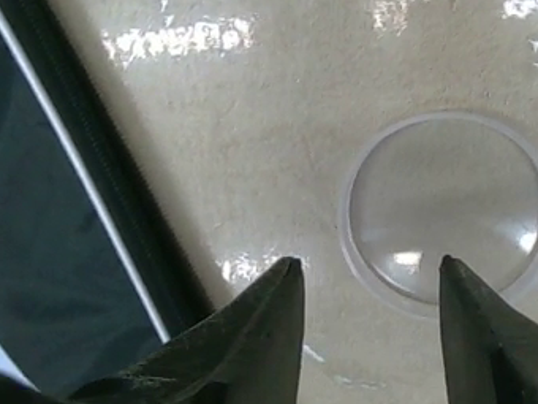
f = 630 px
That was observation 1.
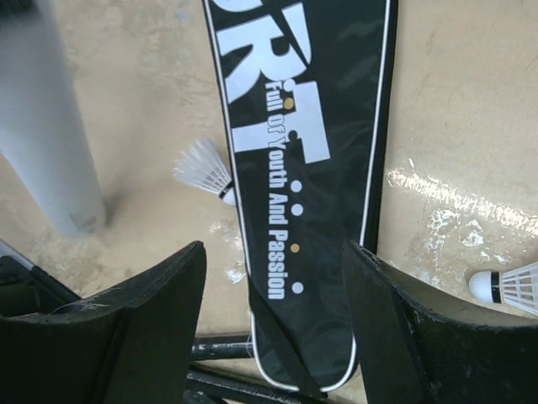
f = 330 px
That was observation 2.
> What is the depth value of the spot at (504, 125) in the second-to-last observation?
17.4 cm.
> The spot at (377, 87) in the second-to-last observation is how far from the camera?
18.2 cm.
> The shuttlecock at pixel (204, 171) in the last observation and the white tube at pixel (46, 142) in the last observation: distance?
14.3 cm.
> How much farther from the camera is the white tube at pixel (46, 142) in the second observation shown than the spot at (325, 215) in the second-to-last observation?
8.4 cm.
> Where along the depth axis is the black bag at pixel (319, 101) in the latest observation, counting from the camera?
33.2 cm.
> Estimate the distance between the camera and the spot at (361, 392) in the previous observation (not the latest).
21.0 cm.
